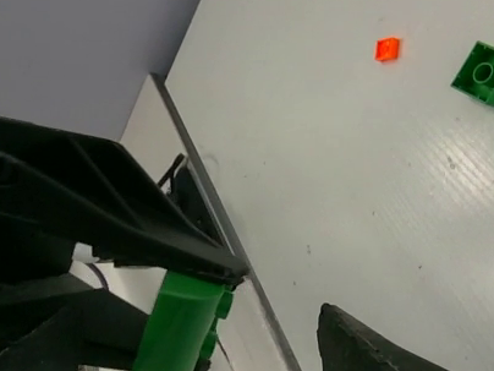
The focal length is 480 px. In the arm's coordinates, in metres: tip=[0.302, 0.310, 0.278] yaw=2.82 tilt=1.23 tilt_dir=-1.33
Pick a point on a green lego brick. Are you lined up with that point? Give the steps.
Green lego brick: pixel (490, 72)
Spot straight below the gripper: (198, 313)
Offset right in the image ≈ -0.029 m (as if seen from straight overhead; perspective puts the point's pixel right of the landing spot)
Offset up in the image ≈ 0.142 m
Image right, in the arm's axes = (cos(yaw), sin(yaw)) = (cos(2.82), sin(2.82)) = (-0.949, 0.316)
Image up, in the arm's axes = (-sin(yaw), cos(yaw)) = (-0.316, -0.949)
Move = offset right · image right + offset up · image up = -0.029 · (-0.949, 0.316) + 0.142 · (-0.316, -0.949) = (-0.017, -0.144) m
New position = tip + move = (0.302, 0.310) + (-0.017, -0.144) = (0.285, 0.166) m
Length of the move = √((-0.017)² + (-0.144)²) = 0.145 m
Lined up (within 0.02 m)? 0.145 ≥ 0.02, so no
